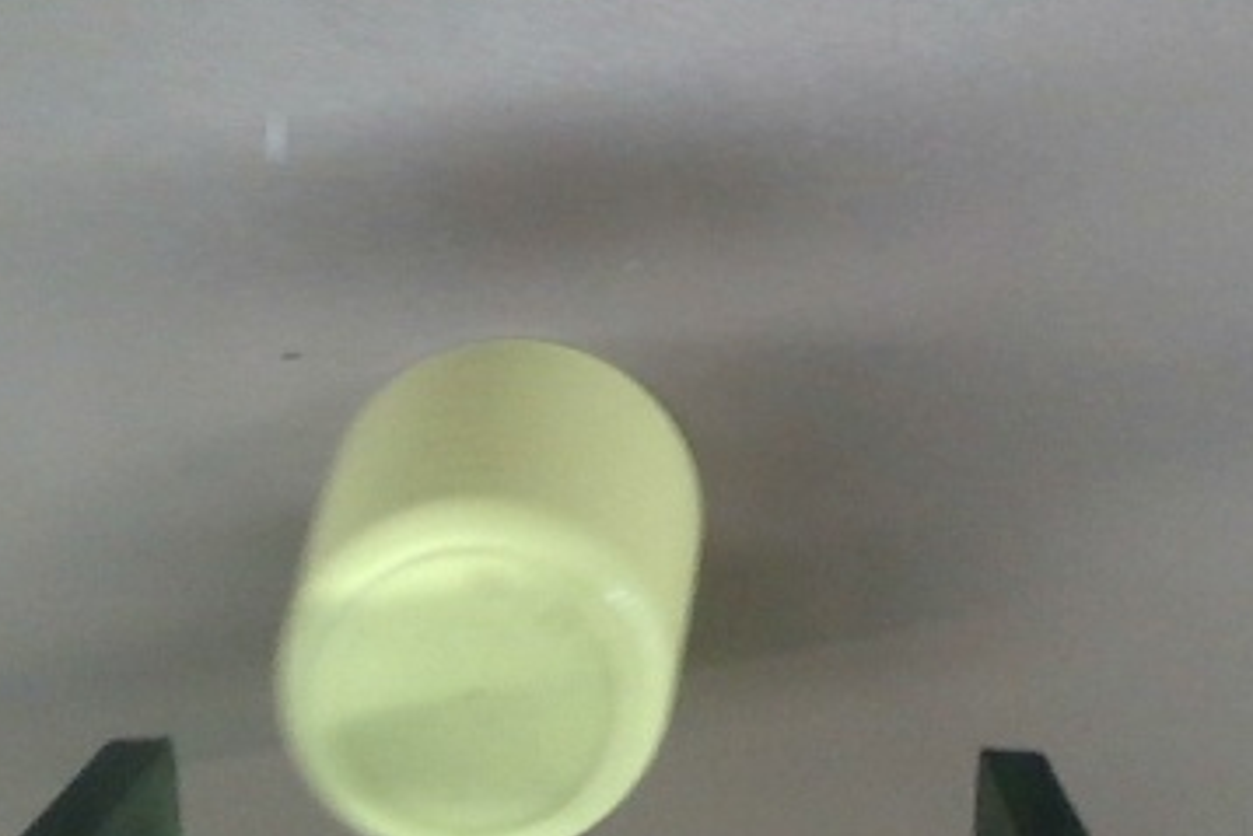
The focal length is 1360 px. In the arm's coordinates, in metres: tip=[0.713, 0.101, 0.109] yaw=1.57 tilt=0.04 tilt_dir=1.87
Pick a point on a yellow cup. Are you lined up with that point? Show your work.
Yellow cup: pixel (498, 578)
Where the gripper would land: (595, 686)
Offset right in the image ≈ -0.013 m
Offset up in the image ≈ 0.016 m
Image right, in the arm's axes = (cos(yaw), sin(yaw)) = (cos(1.57), sin(1.57)) = (0.001, 1.000)
Image up, in the arm's axes = (-sin(yaw), cos(yaw)) = (-1.000, 0.001)
Move = offset right · image right + offset up · image up = -0.013 · (0.001, 1.000) + 0.016 · (-1.000, 0.001) = (-0.016, -0.013) m
Goal = tip + move = (0.713, 0.101) + (-0.016, -0.013) = (0.697, 0.088) m
Length of the move = √((-0.016)² + (-0.013)²) = 0.021 m
Lined up (within 0.02 m)? 0.021 ≥ 0.02, so no
